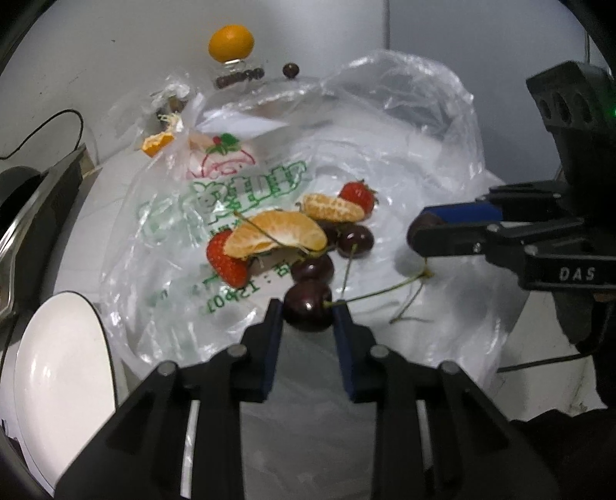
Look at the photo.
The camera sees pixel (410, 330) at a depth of 5.3 in.
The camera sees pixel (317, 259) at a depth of 5.7 in.
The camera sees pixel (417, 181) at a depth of 8.2 in.
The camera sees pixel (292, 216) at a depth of 5.9 in.
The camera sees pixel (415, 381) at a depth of 2.5 in.
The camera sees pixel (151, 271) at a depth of 6.1 in.
